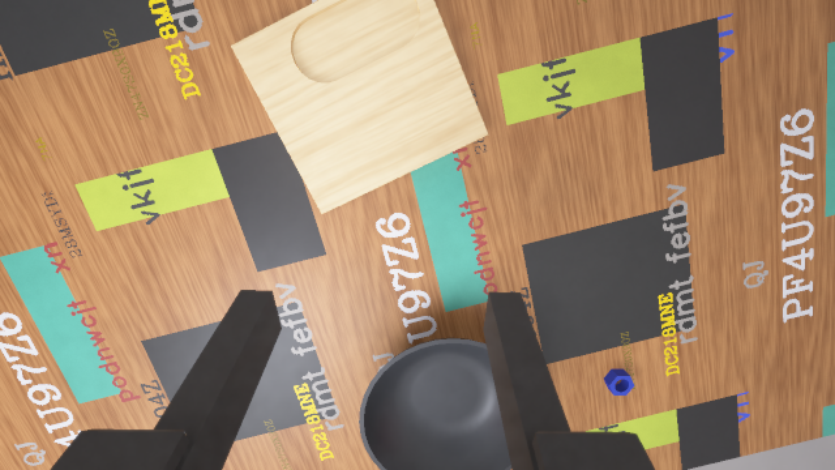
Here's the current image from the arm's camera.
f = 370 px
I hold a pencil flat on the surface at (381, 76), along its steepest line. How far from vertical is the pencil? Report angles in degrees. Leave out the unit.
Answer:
90
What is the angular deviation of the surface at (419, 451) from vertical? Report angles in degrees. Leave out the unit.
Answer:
44
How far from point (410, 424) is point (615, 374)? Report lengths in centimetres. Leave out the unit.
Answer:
15
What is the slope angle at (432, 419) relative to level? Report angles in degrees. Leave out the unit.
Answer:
0
